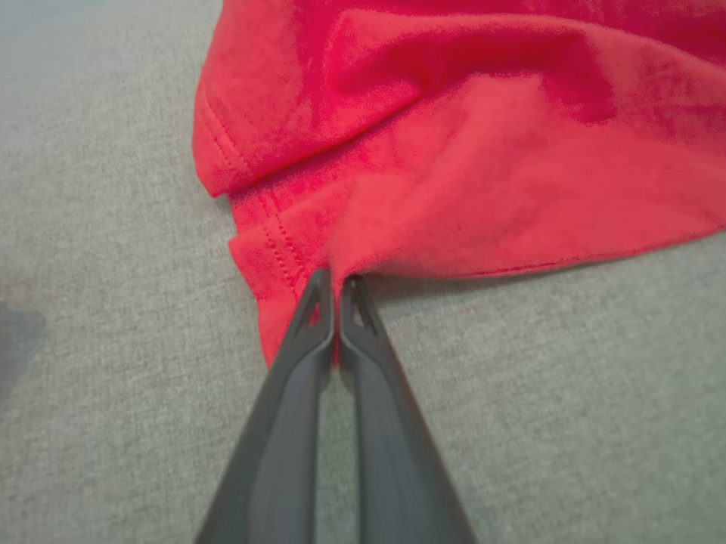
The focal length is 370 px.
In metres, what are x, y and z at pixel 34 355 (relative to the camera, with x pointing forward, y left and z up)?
(0.116, 0.114, -0.030)

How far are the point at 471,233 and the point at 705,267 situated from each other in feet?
0.269

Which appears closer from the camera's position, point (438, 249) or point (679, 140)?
point (438, 249)

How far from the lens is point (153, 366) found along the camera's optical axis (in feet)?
0.379

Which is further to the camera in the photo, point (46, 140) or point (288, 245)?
point (46, 140)

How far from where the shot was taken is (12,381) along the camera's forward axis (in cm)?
11.2

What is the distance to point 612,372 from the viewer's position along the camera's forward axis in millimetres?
120

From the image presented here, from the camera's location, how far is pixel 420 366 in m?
0.118

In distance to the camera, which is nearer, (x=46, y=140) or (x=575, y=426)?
(x=575, y=426)

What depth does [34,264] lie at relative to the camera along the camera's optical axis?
0.433 ft

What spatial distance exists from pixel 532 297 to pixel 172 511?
0.420 feet

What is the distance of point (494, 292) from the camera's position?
129mm

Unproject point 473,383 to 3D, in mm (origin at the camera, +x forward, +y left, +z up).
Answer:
(117, -33, -34)

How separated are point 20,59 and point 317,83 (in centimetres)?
22.4

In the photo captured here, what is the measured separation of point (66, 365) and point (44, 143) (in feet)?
0.404

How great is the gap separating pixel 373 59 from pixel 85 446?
174 mm

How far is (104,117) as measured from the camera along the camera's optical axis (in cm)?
17.1

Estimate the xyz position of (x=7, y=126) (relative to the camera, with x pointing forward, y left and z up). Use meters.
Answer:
(0.173, 0.191, 0.078)

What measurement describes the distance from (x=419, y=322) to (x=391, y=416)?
6.0 cm

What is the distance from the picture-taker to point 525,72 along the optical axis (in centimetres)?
15.7

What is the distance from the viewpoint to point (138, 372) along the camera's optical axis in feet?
0.376
